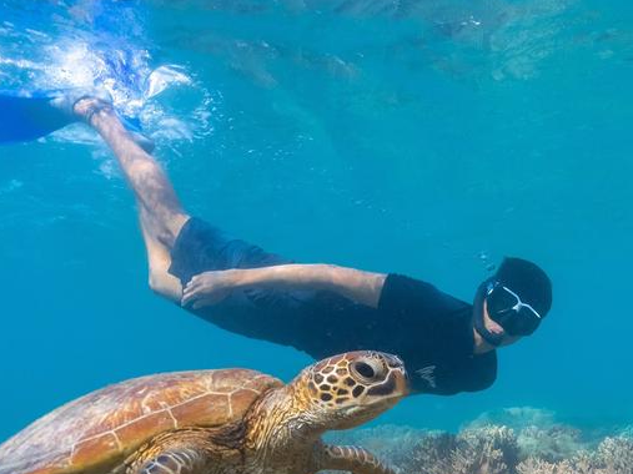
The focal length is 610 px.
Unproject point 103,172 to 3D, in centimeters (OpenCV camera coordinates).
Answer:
(-869, -248, 3053)

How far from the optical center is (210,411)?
3927mm

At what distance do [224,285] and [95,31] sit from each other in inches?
513

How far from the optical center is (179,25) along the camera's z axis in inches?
717

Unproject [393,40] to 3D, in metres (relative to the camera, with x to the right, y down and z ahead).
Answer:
(2.48, -5.63, 18.68)

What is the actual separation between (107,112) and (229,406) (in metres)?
10.5

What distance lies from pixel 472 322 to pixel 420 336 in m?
0.65

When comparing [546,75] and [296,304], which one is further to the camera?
[546,75]

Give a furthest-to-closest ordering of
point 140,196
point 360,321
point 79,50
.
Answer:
point 79,50
point 140,196
point 360,321

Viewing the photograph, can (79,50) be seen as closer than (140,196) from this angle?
No

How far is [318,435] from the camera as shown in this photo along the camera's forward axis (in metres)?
3.67

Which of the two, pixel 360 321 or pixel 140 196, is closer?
pixel 360 321

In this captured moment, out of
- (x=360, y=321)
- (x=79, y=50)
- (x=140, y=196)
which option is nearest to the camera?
(x=360, y=321)

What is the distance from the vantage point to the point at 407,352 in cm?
674

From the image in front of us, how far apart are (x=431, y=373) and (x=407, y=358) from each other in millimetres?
463

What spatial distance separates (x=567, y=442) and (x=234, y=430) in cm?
1105

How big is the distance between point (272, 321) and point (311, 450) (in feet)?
12.5

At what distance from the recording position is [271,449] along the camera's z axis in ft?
12.2

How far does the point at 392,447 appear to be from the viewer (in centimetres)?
1303

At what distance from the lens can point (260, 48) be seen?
63.7 ft

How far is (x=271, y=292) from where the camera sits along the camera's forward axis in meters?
7.27

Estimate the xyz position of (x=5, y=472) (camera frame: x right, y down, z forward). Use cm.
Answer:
(-178, 145, 407)

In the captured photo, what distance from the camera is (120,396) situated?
172 inches
